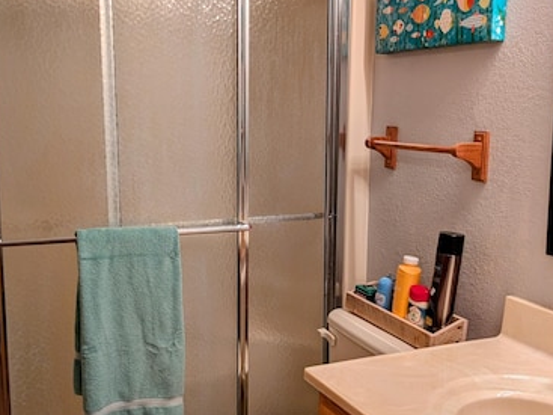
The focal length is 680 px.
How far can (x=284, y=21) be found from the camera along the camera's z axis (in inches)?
81.4

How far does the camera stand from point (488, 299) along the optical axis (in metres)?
1.66

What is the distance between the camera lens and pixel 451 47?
1.73 m

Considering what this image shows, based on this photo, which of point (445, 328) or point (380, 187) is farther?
point (380, 187)

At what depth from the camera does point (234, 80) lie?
200 cm

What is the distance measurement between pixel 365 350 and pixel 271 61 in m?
0.90

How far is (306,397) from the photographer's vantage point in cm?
228

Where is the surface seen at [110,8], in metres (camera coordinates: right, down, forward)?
(-0.44, -0.53, 1.85)

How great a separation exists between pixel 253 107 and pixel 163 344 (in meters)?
0.74

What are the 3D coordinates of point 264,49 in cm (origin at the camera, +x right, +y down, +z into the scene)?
(-3, -47, 204)

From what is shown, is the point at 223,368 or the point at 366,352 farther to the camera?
the point at 223,368

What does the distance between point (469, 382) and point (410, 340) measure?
1.14 feet

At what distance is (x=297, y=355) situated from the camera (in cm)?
223

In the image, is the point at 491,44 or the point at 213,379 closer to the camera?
the point at 491,44

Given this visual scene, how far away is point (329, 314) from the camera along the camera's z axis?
2.04 m

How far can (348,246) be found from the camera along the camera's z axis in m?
2.17

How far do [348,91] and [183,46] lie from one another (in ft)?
1.70

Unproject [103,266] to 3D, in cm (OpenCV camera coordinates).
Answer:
(-47, 16, 186)

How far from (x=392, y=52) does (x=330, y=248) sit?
0.65 m

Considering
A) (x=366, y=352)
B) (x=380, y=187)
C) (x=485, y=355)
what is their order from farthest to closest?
(x=380, y=187) > (x=366, y=352) > (x=485, y=355)

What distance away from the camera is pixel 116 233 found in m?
1.87

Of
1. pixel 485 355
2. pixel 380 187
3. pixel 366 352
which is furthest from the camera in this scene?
pixel 380 187

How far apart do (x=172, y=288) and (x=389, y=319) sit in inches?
24.2
